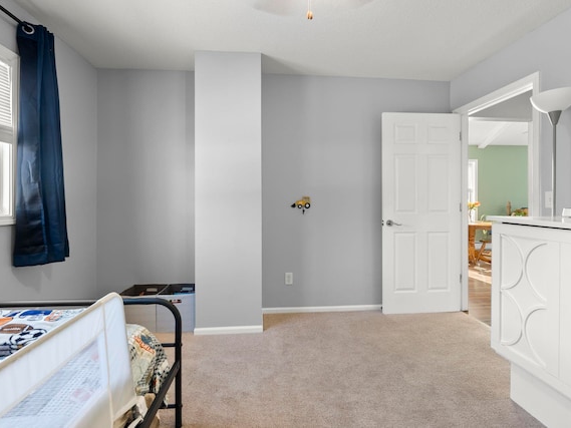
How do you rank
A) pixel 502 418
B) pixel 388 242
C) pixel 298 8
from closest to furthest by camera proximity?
pixel 502 418 → pixel 298 8 → pixel 388 242

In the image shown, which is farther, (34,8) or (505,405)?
(34,8)

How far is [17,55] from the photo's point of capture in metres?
2.15

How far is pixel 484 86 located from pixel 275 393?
317 centimetres

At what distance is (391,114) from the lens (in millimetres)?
3380

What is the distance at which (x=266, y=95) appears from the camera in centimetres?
344

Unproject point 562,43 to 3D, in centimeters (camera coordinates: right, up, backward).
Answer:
(190, 117, -229)

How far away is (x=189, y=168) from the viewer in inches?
133

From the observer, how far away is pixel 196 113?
2.88 metres

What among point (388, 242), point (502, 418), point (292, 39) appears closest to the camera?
point (502, 418)

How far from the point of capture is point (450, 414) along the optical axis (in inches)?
70.6

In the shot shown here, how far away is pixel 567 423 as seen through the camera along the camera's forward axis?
160cm

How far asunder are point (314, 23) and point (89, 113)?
2226mm

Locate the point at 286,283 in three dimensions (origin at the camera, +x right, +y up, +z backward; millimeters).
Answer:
(10, -723, -3475)

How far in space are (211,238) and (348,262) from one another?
150 centimetres

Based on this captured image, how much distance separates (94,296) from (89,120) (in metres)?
1.70

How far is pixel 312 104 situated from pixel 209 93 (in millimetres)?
1126

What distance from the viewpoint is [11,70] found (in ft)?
6.97

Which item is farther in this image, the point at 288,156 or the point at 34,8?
the point at 288,156

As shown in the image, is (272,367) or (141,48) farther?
(141,48)

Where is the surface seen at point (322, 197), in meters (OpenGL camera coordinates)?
(0.39, 0.17, -3.52)

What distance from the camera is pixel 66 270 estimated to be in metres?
2.76

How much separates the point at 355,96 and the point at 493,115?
1.60 meters
